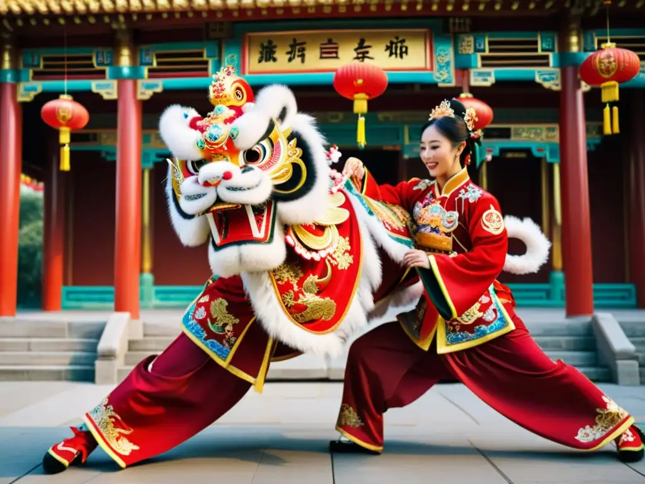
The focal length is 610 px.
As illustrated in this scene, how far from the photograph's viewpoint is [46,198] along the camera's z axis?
10.4 m

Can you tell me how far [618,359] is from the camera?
6023 mm

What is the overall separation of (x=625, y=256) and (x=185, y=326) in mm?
9037

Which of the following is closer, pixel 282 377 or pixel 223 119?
pixel 223 119

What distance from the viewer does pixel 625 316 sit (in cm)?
784

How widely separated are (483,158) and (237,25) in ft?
13.5

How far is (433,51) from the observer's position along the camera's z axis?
7.43 meters

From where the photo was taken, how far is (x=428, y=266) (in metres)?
2.73

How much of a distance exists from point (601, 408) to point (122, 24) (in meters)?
6.78

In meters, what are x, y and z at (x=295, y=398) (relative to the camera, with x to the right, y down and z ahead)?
(-0.23, 1.34, 5.24)

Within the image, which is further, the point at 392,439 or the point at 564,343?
the point at 564,343

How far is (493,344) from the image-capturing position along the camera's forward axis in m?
2.95

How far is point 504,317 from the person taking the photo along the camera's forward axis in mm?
2934

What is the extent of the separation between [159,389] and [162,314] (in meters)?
5.98

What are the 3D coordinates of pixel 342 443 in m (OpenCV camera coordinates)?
(0.10, 1.01, 3.08)

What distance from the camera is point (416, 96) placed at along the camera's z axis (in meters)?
9.73

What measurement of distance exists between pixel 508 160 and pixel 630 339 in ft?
15.1

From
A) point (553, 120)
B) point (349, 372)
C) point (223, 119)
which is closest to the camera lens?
point (223, 119)

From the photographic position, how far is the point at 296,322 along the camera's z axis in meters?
2.62

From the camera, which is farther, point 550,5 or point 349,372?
point 550,5

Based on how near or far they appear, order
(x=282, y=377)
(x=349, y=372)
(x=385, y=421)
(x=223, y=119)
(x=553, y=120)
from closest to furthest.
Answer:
(x=223, y=119) → (x=349, y=372) → (x=385, y=421) → (x=282, y=377) → (x=553, y=120)

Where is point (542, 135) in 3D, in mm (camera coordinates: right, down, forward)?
(3462, -1674, 9648)

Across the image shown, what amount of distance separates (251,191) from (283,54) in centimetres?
546
